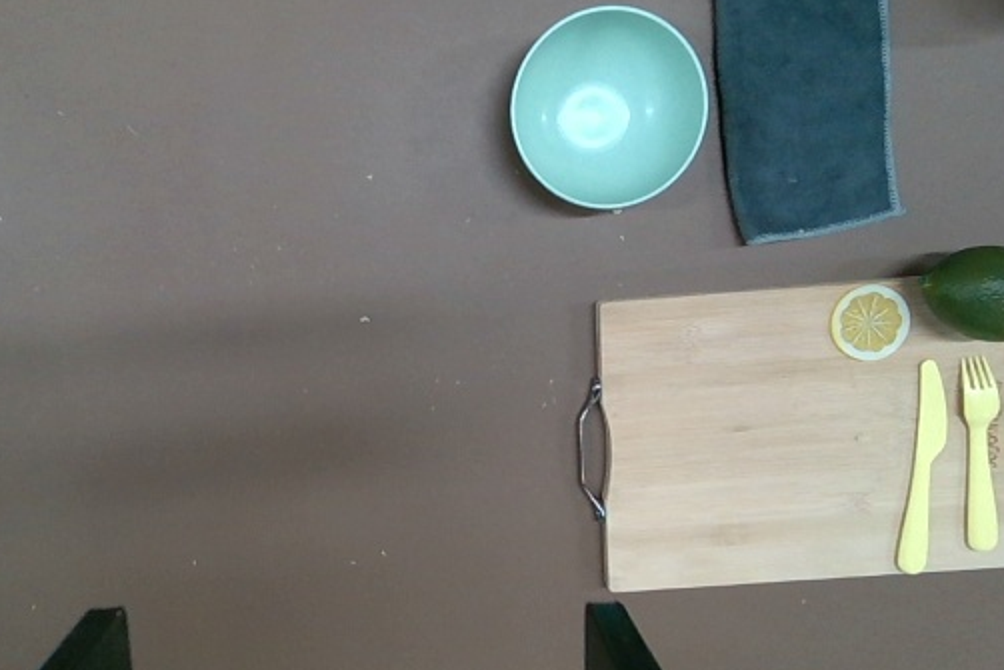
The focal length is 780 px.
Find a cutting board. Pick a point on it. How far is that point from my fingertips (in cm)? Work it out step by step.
Where the fingertips would meet: at (359, 616), depth ≈ 16.4 cm
Cutting board: at (759, 447), depth ≈ 60.4 cm
Forward = object depth - fingertip depth = 60.4 - 16.4 = 44.0 cm
Right of the fingertips ≈ 28.4 cm
Down from the fingertips ≈ 2.8 cm
Distance = sqrt(forward^2 + right^2 + down^2) = sqrt(44.0^2 + 28.4^2 + 2.8^2) = 52.4 cm
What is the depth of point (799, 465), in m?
0.606
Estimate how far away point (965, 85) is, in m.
0.567
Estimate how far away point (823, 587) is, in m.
0.627
